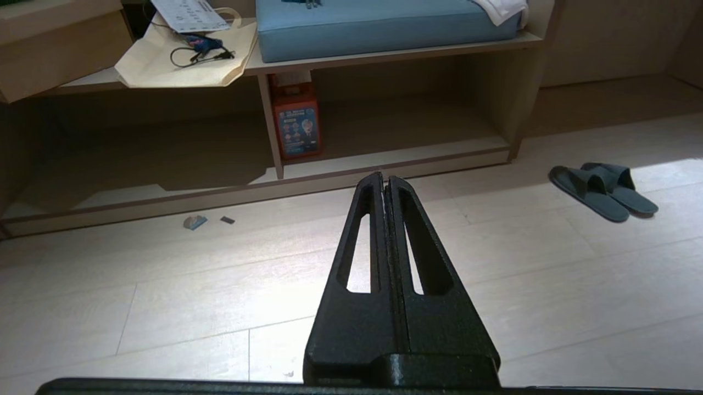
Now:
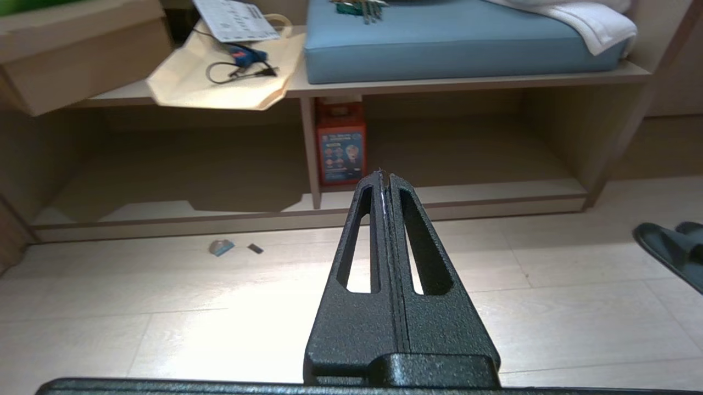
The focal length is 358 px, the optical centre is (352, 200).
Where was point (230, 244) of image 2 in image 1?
[204, 219]
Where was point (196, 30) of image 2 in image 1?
[154, 23]
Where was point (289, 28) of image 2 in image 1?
[238, 20]
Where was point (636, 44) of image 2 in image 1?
[528, 18]
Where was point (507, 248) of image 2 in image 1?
[448, 197]
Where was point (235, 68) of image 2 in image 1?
[195, 53]
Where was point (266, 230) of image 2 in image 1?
[236, 204]
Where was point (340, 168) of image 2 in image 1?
[298, 142]
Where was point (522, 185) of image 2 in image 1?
[456, 144]
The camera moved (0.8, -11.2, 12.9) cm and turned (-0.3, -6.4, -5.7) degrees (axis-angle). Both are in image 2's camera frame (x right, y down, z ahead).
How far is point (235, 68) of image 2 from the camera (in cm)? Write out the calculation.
Same point in image 1: (195, 53)
Lens distortion: small
With the camera's turn undone = (195, 53) rotated by (0.3, 6.4, 5.7) degrees = (255, 44)
Disparity in y = 44 − 68 = -24 px
Pixels from centre = 44 − 200 = -156 px
Depth = (focal length × move down − pixels from centre × move ahead) / disparity = (358 × (-11.2) − (-156) × 12.9) / (-24) = (-4009.6 − (-2012.4)) / (-24) = -1997.2 / (-24) = 83.2 cm
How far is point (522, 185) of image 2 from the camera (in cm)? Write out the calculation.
Same point in image 1: (456, 144)
Lens distortion: small
With the camera's turn undone = (456, 144) rotated by (0.3, 6.4, 5.7) degrees = (507, 153)
Disparity in y = 153 − 185 = -32 px
Pixels from centre = 153 − 200 = -47 px
Depth = (focal length × move down − pixels from centre × move ahead) / disparity = (358 × (-11.2) − (-47) × 12.9) / (-32) = (-4009.6 − (-606.3)) / (-32) = -3403.3 / (-32) = 106.4 cm
